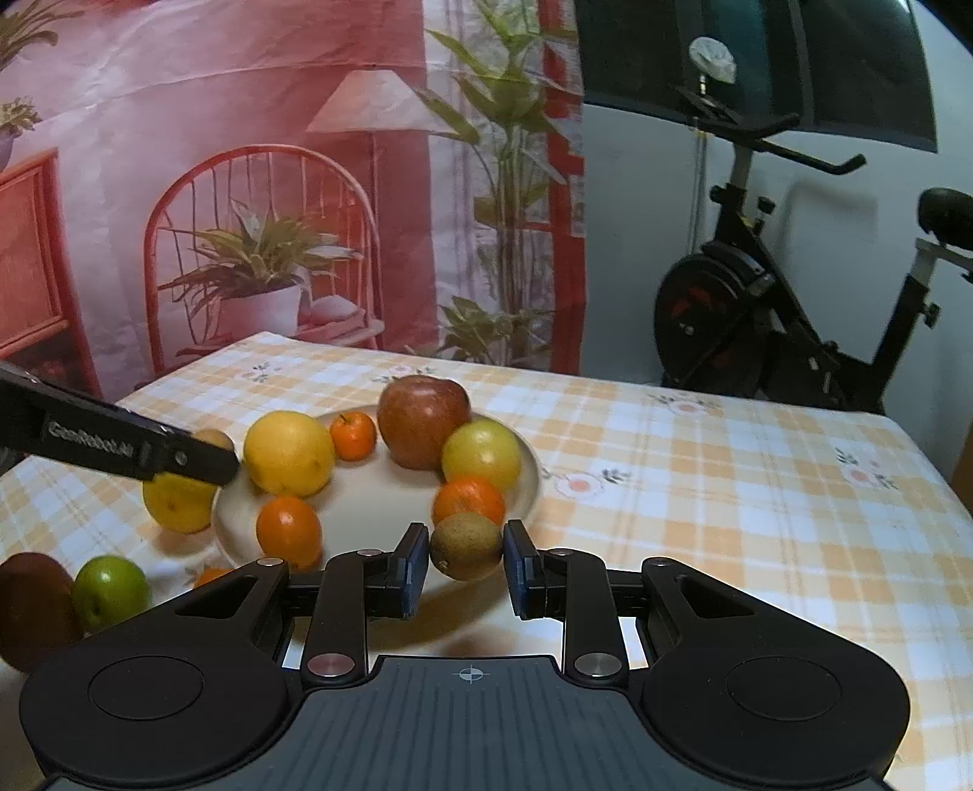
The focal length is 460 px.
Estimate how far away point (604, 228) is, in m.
1.347
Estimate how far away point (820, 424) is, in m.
0.334
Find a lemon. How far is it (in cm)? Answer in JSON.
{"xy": [289, 451], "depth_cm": 25.4}
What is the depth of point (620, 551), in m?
0.230
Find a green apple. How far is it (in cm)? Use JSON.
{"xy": [109, 591], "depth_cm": 15.9}
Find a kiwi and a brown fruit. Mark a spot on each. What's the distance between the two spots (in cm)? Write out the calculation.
Kiwi: at (467, 542), depth ≈ 13.5 cm
Brown fruit: at (420, 410), depth ≈ 27.6 cm
Offset across the image ≈ 5.3 cm
Depth offset = 27.6 - 13.5 = 14.1 cm
Straight-line distance = sqrt(offset across the image^2 + depth offset^2) = sqrt(5.3^2 + 14.1^2) = 15.1 cm
